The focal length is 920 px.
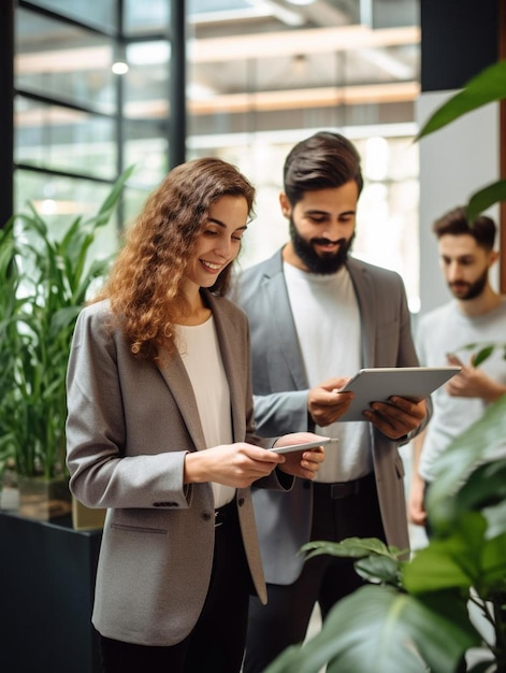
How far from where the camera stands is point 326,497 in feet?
6.95

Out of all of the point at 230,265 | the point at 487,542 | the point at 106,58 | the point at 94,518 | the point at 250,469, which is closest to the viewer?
the point at 487,542

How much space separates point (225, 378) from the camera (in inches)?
70.7

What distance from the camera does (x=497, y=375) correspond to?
3.04 metres

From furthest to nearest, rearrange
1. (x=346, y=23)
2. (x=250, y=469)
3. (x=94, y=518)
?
(x=346, y=23)
(x=94, y=518)
(x=250, y=469)

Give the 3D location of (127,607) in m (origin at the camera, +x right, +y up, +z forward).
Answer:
(-0.22, -0.48, 1.62)

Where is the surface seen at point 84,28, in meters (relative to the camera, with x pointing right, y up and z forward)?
(-0.90, 1.65, 4.93)

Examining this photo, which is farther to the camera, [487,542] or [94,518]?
[94,518]

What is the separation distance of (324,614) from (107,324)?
3.52 feet

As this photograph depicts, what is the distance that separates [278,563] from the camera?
6.85 ft

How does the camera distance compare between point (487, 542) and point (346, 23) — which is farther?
point (346, 23)

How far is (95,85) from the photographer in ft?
16.5

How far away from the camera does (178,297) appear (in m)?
1.77

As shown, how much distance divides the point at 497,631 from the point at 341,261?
1.45 m

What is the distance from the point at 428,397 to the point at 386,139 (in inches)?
327

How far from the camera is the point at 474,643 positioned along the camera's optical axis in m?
0.74

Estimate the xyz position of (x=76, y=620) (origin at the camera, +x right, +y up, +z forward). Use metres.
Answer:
(-0.49, -0.80, 2.58)

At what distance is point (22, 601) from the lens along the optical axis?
2.74 metres

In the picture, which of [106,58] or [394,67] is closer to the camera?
[106,58]

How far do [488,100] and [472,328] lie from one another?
8.26ft

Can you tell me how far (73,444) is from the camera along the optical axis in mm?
1601

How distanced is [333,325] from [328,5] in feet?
21.4

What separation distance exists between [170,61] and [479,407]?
334 centimetres
